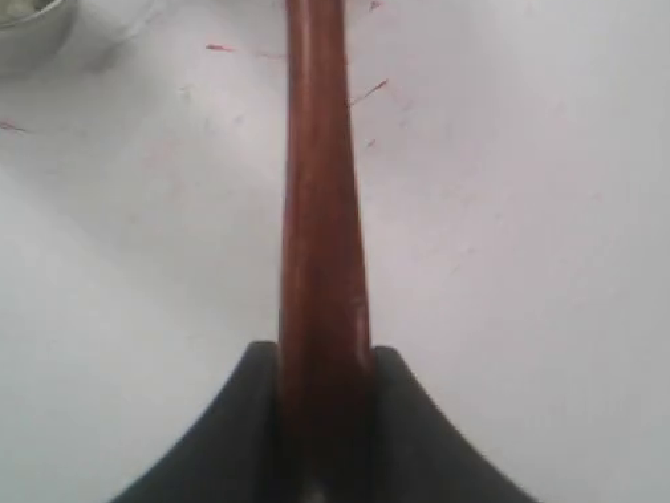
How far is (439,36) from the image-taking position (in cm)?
37.0

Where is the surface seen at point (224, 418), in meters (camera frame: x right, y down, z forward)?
(-0.015, 0.023, 0.092)

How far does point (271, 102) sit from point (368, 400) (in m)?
0.239

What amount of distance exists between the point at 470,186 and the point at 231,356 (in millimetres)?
167

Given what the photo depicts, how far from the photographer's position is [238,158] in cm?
31.1

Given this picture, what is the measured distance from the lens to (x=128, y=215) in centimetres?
28.7

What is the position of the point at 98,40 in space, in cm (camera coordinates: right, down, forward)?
(-10.2, -9.1, 28.1)

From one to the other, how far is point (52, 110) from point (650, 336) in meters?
0.381

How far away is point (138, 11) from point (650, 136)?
1.136 ft

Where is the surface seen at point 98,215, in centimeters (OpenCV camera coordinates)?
(-10.2, -1.5, 28.2)

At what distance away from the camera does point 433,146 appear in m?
0.364

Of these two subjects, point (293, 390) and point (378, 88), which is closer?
point (293, 390)

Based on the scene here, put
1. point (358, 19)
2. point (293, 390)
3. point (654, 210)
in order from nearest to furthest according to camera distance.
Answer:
point (293, 390) → point (358, 19) → point (654, 210)

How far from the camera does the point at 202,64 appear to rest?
303 mm

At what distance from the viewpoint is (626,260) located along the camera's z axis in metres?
0.431

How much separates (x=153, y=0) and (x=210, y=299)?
0.137 m

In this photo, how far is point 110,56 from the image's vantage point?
28.4 centimetres

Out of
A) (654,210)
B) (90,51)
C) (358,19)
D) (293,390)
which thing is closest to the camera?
(293,390)

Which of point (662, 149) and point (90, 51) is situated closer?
point (90, 51)

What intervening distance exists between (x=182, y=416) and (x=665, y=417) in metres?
0.317

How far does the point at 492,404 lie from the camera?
0.373m

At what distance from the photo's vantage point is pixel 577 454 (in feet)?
1.307

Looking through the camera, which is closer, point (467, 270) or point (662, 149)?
point (467, 270)
